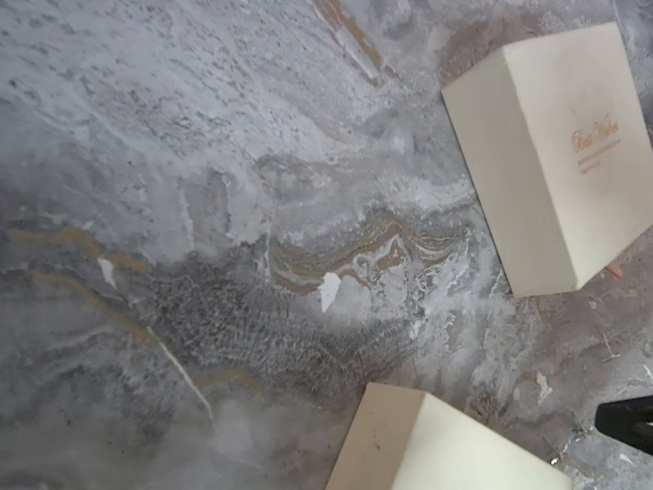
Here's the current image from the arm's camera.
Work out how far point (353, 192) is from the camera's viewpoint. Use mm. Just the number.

156

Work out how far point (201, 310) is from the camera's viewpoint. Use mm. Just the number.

130

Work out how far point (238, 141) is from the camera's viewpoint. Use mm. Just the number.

143

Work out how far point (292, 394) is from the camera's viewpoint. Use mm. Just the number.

135

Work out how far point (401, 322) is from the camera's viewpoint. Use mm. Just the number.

155

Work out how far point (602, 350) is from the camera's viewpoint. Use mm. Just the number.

202

